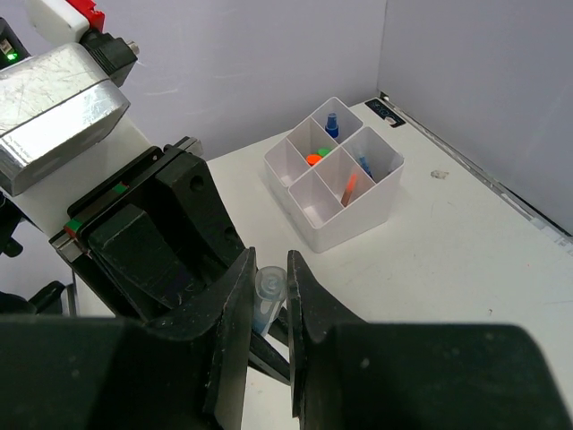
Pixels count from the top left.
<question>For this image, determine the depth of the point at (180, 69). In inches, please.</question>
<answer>About 24.3 in.</answer>
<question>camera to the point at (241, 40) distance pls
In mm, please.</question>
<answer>Maybe 627 mm.</answer>
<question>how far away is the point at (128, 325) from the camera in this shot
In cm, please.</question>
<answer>Roughly 3.5 cm from the viewpoint.</answer>
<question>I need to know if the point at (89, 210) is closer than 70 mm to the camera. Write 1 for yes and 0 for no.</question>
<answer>0</answer>
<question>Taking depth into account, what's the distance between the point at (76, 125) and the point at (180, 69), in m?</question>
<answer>approx 0.589 m</answer>
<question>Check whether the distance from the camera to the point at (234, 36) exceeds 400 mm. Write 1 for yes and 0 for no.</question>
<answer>1</answer>
